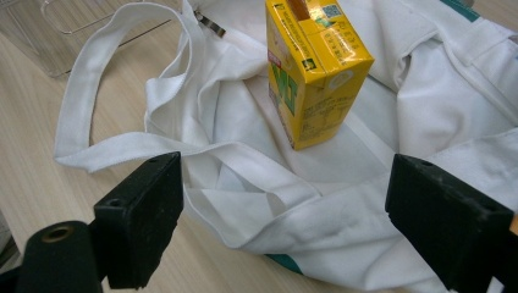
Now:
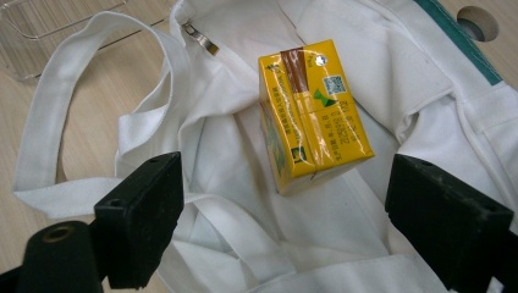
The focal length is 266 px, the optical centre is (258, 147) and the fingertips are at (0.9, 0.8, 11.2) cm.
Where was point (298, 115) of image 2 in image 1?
[304, 36]
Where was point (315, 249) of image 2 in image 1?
[334, 184]
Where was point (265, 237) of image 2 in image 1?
[287, 172]
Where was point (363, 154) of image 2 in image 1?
[364, 59]
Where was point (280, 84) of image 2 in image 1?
[286, 17]
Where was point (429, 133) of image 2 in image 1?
[424, 73]
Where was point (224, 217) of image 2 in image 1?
[247, 164]
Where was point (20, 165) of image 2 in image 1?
[58, 141]
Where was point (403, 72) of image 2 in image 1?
[392, 24]
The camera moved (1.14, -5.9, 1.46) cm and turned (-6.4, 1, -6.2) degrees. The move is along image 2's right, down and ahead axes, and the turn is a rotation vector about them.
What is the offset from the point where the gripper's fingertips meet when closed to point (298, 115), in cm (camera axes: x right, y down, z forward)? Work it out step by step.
Same point in image 1: (304, 36)
Lens distortion: small
With the camera's turn undone = (304, 36) rotated by (6.4, -1, 6.2) degrees = (316, 6)
Shift in y = 6 - 115 = -109 px
Pixels from centre = 6 - 147 = -141 px
Depth = (focal length * move down - pixels from centre * move ahead) / shift = (266 * (-5.9) - (-141) * 1.46) / (-109) = (-1569.4 - (-205.86)) / (-109) = -1363.54 / (-109) = 12.5 cm
Right of the camera = (x - centre x) * depth / focal length = (298 - 258) * 12.5 / 266 = 1.9 cm
Down from the camera = (y - centre y) * depth / focal length = (115 - 147) * 12.5 / 266 = -1.5 cm
Offset = (right, down, depth) - fingertips = (1.9, -1.5, 12.5) - (0.9, 0.8, 11.2) = (1.0, -2.3, 1.3) cm
Between the fingers? no
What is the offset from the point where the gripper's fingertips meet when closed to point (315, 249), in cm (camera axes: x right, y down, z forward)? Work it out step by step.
Same point in image 1: (334, 184)
Lens distortion: small
With the camera's turn undone = (334, 184) rotated by (6.4, -1, 6.2) degrees = (325, 162)
Shift in y = 162 - 249 = -87 px
Pixels from centre = 162 - 147 = 15 px
Depth = (focal length * move down - pixels from centre * move ahead) / shift = (266 * (-5.9) - 15 * 1.46) / (-87) = (-1569.4 - 21.9) / (-87) = -1591.3 / (-87) = 18.3 cm
Right of the camera = (x - centre x) * depth / focal length = (315 - 258) * 18.3 / 266 = 3.9 cm
Down from the camera = (y - centre y) * depth / focal length = (249 - 147) * 18.3 / 266 = 7.0 cm
Offset = (right, down, depth) - fingertips = (3.9, 7.0, 18.3) - (0.9, 0.8, 11.2) = (3.0, 6.2, 7.1) cm
Between the fingers? no
